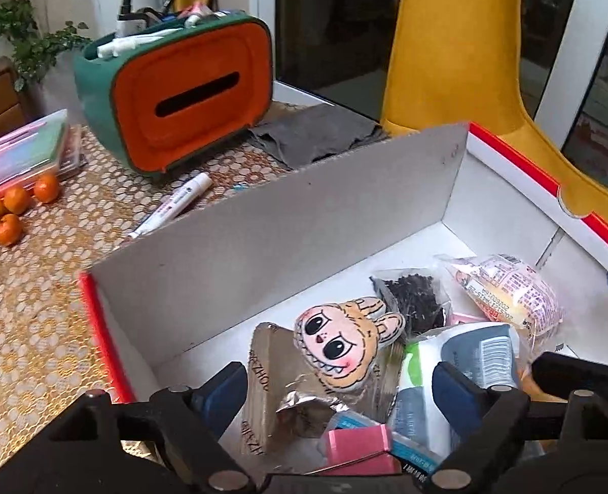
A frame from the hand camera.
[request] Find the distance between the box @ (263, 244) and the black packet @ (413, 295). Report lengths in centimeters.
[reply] roughly 10.5cm
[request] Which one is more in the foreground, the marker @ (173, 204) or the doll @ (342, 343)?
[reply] The nearer one is the doll.
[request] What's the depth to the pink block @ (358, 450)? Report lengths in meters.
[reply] About 0.159m.
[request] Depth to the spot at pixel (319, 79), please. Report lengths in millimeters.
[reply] 1675mm.
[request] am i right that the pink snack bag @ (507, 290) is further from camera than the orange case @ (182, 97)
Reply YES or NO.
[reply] NO
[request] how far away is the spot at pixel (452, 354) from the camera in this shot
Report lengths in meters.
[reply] Maybe 0.197m.
